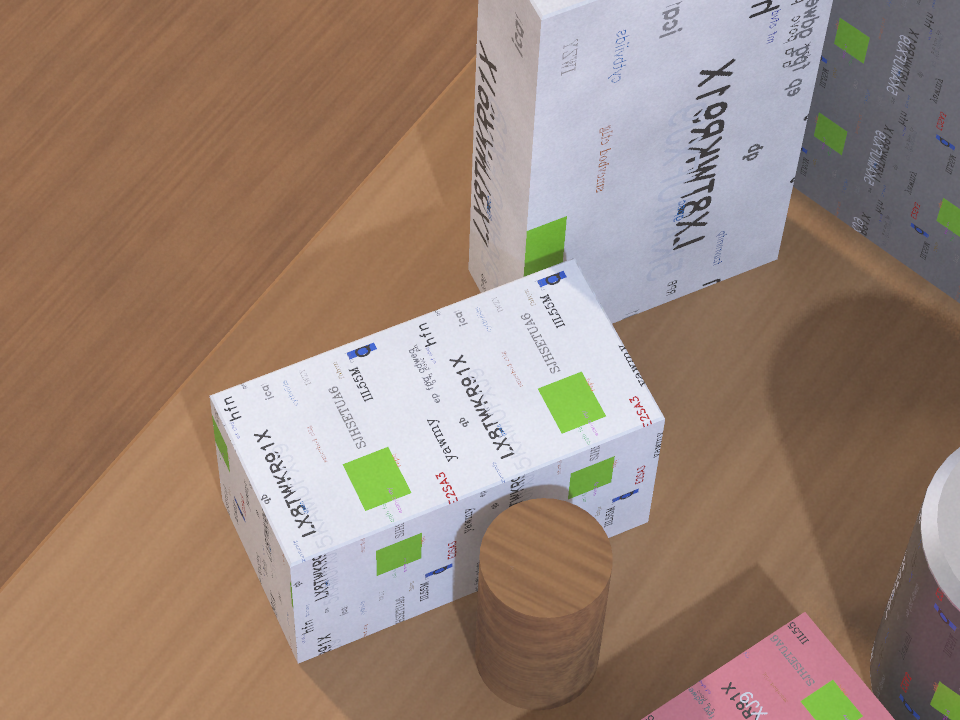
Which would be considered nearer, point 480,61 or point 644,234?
point 480,61

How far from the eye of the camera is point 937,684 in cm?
82.5

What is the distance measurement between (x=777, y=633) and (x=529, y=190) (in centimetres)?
15.7

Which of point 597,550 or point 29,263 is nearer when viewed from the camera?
point 597,550

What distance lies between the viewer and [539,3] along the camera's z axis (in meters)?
0.784

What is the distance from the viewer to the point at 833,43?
0.908 metres

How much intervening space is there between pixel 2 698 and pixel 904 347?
12.88 inches

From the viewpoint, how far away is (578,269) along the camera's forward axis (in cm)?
88.1

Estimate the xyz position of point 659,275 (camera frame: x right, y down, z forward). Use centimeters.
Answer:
(6.1, -2.9, 94.0)

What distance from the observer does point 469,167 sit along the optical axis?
98.6 cm

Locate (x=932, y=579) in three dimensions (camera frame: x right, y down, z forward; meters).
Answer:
(0.130, 0.063, 0.792)

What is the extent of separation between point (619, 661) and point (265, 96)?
97.1cm

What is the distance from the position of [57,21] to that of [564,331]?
3.387 ft

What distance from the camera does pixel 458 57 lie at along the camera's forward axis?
1823 mm

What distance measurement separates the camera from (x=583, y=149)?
85.0 cm

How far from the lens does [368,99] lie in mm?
1804

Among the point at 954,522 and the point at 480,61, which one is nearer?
the point at 954,522
